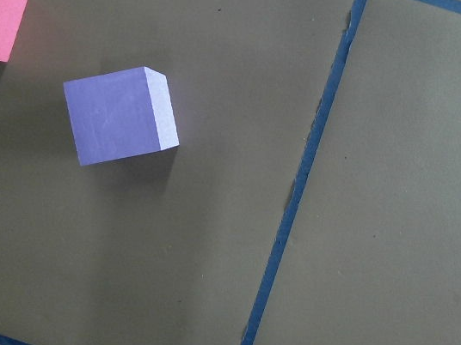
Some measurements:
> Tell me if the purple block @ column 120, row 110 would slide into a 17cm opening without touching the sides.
yes
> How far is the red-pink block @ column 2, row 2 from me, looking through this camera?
30.8cm.
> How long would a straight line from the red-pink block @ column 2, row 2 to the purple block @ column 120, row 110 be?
Estimated: 13.8cm.
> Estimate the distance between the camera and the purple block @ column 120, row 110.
27.9cm or so.
